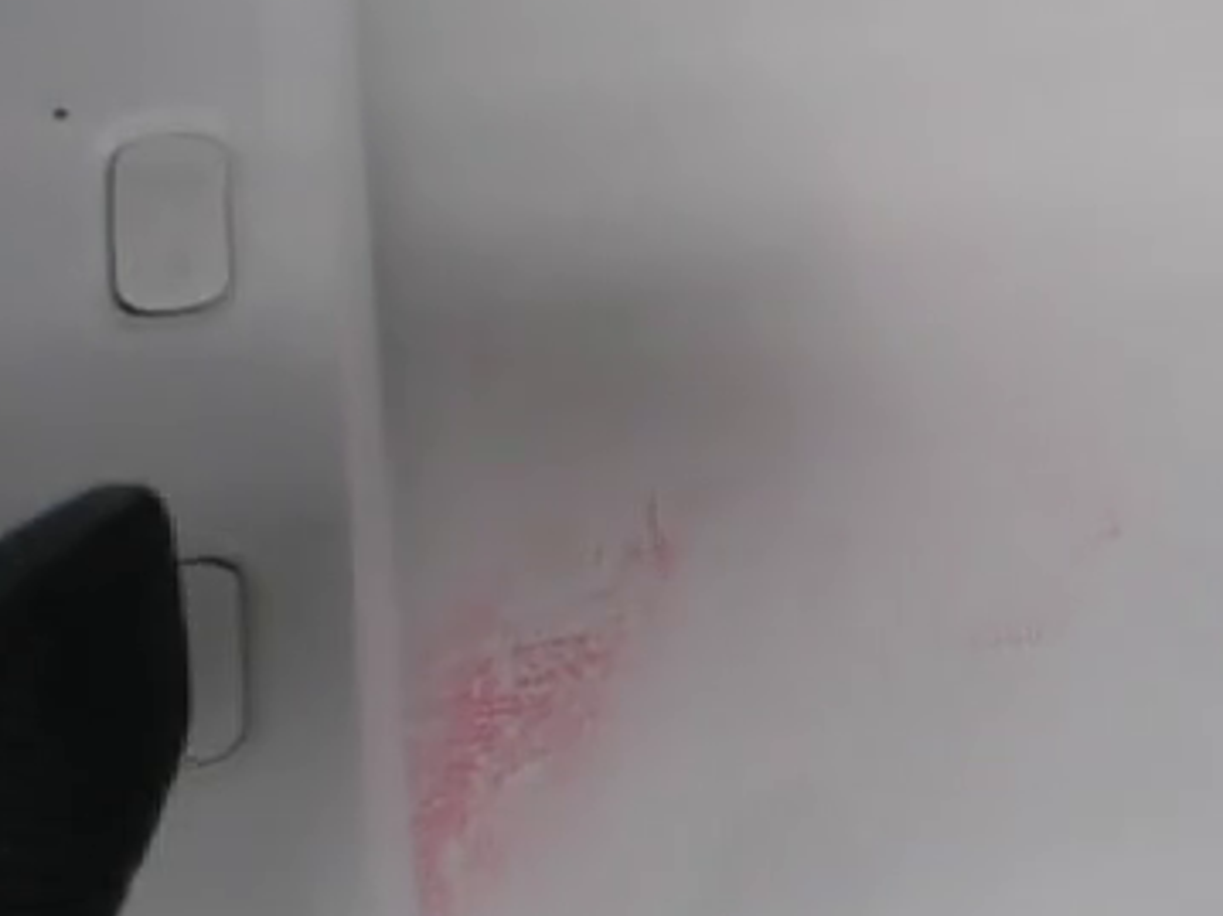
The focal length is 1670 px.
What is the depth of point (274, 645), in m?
0.156
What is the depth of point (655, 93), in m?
0.202
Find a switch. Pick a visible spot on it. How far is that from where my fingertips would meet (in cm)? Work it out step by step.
Where the fingertips would meet: pixel (761, 700), depth ≈ 12.0 cm
Switch: pixel (172, 229), depth ≈ 16.5 cm
Forward = object depth − fingertip depth = 16.5 − 12.0 = 4.5 cm
Right of the fingertips ≈ -5.7 cm
Down from the fingertips ≈ -3.4 cm
Straight-line distance = √(forward² + right² + down²) = √(4.5² + (-5.7)² + (-3.4)²) = 8.0 cm
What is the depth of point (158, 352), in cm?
16.2
